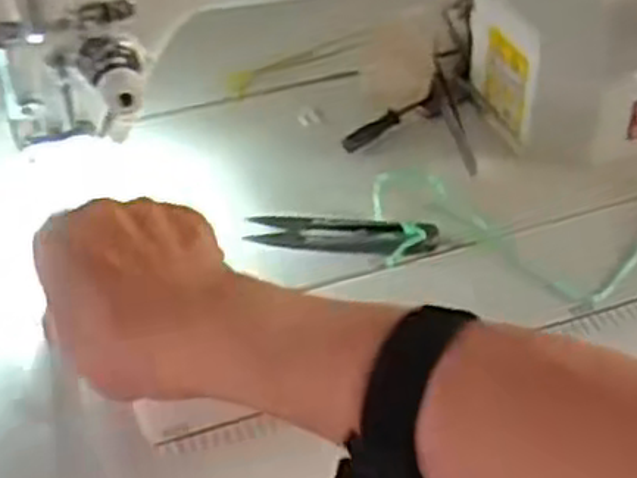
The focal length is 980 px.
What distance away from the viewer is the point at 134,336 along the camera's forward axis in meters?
0.365

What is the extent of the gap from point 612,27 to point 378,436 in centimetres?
27.8

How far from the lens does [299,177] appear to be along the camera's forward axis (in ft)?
1.762

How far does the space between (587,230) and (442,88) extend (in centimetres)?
13.5

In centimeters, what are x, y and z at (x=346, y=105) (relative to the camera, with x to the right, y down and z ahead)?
(1.6, -7.9, 57.7)

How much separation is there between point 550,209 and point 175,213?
20.7 cm

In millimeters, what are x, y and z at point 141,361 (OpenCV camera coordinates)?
(-64, 44, 359)

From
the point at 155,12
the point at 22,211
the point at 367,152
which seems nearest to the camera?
the point at 155,12

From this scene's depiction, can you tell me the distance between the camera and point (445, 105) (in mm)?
568

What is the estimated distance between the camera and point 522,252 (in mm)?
496

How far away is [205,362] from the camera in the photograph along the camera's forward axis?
1.121 feet

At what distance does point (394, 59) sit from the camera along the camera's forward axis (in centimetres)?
58.3

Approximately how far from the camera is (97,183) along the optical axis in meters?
0.529

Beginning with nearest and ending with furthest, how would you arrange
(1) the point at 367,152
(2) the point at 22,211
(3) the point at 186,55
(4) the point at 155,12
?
(4) the point at 155,12
(2) the point at 22,211
(1) the point at 367,152
(3) the point at 186,55

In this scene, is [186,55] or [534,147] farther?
[186,55]

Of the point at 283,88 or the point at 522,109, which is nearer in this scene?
the point at 522,109

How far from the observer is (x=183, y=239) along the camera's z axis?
394 millimetres

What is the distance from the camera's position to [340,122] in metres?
0.570

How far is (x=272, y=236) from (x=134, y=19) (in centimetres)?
13.7

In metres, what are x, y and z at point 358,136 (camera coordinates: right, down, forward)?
(0.022, -0.058, 0.551)

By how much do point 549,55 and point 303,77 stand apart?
0.158 meters

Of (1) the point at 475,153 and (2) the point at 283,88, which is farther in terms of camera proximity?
(2) the point at 283,88

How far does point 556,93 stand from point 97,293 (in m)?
0.271
